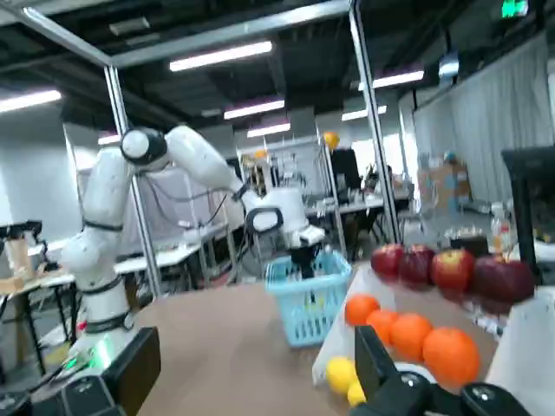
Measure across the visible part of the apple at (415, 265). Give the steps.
Physical size ≈ 8.2 cm
Edge pixels: (413, 288), (418, 244)
Apparent size = √((418 - 413)² + (288 - 244)²) = 44 px
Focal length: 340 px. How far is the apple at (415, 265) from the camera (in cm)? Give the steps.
Depth = focal length × physical size / apparent size = 340 × 8.2 / 44 = 63.4 cm
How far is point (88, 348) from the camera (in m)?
0.848
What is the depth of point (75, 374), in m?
0.833
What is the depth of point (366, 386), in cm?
11.9
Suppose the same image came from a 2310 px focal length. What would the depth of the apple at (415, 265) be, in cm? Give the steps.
Depth = focal length × physical size / apparent size = 2310 × 8.2 / 44 = 430.5 cm
